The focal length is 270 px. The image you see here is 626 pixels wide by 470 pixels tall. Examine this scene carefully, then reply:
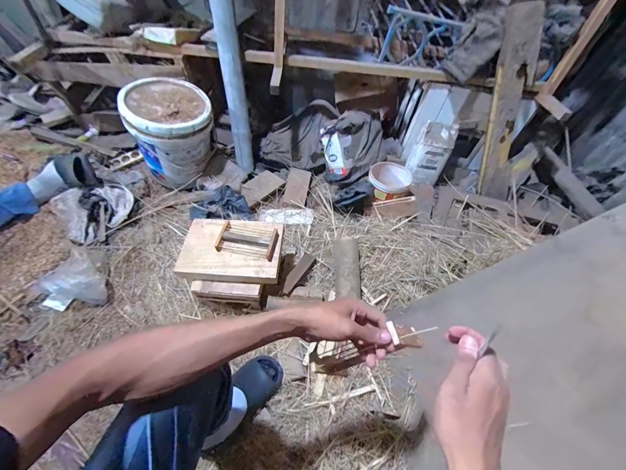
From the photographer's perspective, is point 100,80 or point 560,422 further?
point 100,80

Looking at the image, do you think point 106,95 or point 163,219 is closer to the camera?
point 163,219

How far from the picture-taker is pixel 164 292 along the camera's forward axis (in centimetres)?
88.4

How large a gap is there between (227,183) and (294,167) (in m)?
0.33

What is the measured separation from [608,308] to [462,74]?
0.90 metres

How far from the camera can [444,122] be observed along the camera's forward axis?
1180 mm

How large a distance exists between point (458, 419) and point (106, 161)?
1388 millimetres

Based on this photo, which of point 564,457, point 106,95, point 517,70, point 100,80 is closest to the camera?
point 564,457

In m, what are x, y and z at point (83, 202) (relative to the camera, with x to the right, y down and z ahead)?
(-0.795, -0.113, 0.939)

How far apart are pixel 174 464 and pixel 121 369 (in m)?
0.15

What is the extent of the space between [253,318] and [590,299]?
573mm

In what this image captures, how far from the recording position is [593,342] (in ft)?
1.49

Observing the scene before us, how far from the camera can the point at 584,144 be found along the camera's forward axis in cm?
136.2

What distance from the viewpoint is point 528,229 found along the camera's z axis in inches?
40.24

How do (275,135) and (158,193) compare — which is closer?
(158,193)

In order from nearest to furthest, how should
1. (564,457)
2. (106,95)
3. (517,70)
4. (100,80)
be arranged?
1. (564,457)
2. (517,70)
3. (100,80)
4. (106,95)

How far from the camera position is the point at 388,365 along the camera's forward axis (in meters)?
0.77

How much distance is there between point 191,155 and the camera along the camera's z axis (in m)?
1.04

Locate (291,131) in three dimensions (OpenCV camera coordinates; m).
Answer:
(-0.104, -0.504, 1.320)

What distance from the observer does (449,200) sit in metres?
1.19

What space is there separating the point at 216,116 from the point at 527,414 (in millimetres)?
1553

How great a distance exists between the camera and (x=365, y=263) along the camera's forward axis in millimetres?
962

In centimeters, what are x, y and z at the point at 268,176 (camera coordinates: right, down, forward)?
(-20.1, -26.0, 121.1)
